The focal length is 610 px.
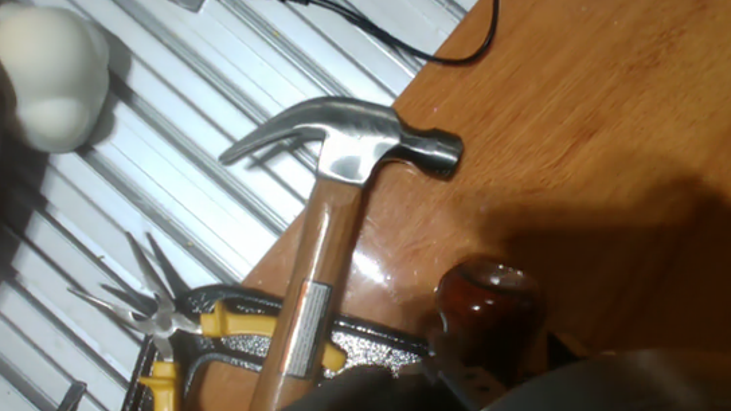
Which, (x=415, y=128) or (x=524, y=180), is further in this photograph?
(x=524, y=180)

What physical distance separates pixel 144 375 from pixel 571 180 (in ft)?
0.92

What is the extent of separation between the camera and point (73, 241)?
16.01 inches

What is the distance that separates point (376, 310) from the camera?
0.39 m

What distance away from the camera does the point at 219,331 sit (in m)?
0.36

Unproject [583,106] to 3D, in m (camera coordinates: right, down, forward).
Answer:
(0.139, -0.063, 0.382)

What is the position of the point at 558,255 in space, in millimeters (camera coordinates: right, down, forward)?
(122, 32, 378)

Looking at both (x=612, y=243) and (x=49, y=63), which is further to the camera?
(x=612, y=243)

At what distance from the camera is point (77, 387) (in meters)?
0.40

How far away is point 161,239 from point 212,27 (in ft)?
0.47

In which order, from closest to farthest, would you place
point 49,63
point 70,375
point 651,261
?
point 49,63, point 651,261, point 70,375

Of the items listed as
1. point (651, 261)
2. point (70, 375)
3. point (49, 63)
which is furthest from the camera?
point (70, 375)

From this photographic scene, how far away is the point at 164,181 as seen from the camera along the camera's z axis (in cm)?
40.4

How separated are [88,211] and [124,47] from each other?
110mm

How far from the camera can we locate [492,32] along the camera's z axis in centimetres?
37.5

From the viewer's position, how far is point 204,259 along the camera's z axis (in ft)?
1.31

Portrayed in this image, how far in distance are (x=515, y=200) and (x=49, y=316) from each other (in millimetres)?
309

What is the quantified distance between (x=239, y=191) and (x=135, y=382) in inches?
5.19

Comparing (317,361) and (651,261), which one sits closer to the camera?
(317,361)

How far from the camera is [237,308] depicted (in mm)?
379

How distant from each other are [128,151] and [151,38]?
0.08 metres

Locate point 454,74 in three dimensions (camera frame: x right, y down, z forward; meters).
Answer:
(0.058, -0.084, 0.389)

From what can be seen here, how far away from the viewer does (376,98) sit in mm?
395
